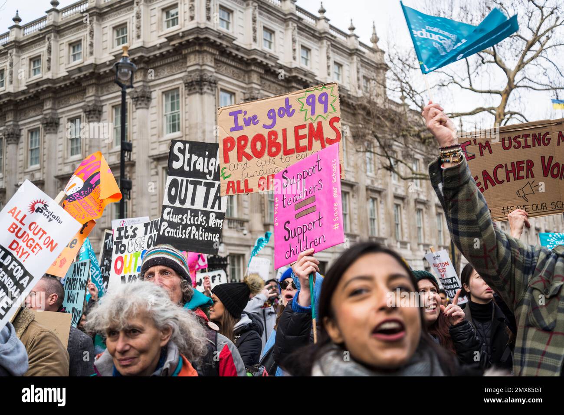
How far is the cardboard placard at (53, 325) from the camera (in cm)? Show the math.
Opposite edges: (34, 319), (71, 319)
True span: about 25.5 cm
Span in the image = 71 - 34 = 37 px
Focal length: about 550 px
Distance = focal length * true span / span in the image = 550 * 25.5 / 37 = 379.1 cm
